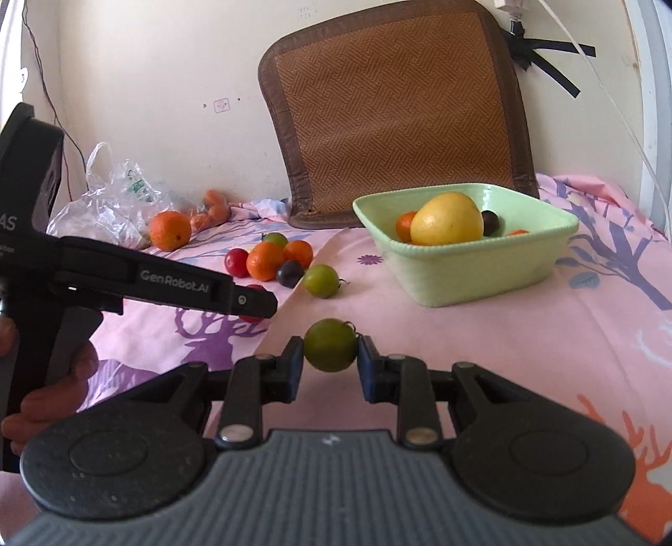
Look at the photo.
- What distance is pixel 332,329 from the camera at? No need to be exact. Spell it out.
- thirteen centimetres
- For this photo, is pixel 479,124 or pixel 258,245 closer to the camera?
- pixel 258,245
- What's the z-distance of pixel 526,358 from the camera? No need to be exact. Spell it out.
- fifteen centimetres
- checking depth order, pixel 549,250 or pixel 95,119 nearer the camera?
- pixel 549,250
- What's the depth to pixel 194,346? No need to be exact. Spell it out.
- twenty-two centimetres
